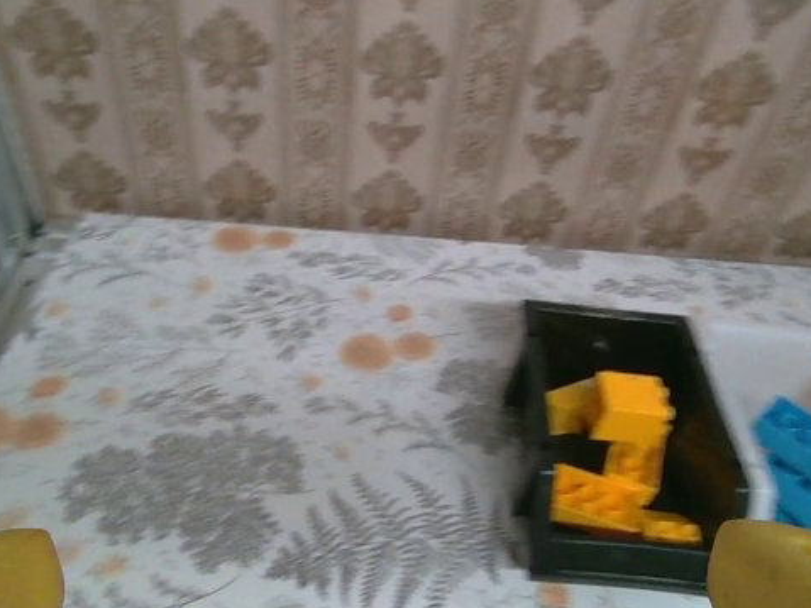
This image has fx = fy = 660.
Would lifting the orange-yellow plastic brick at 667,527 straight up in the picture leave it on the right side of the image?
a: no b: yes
b: yes

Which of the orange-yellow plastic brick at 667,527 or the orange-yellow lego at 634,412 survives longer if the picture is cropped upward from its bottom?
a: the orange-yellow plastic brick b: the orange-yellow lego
b: the orange-yellow lego

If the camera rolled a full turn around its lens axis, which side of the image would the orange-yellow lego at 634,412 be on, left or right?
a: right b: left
a: right

